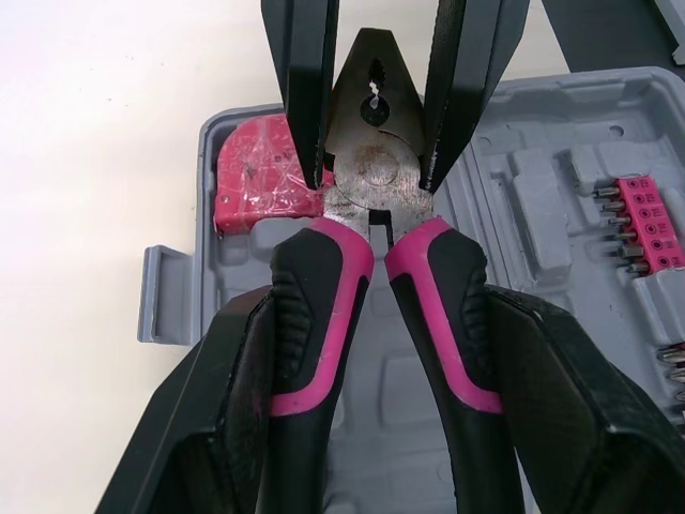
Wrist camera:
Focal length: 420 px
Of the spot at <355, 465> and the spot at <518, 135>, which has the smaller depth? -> spot at <355, 465>
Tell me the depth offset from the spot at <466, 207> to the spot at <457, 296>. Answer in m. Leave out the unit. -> -0.107
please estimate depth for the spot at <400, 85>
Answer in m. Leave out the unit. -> 0.106
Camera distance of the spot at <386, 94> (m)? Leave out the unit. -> 0.105
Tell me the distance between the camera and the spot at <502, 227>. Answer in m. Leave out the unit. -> 0.187
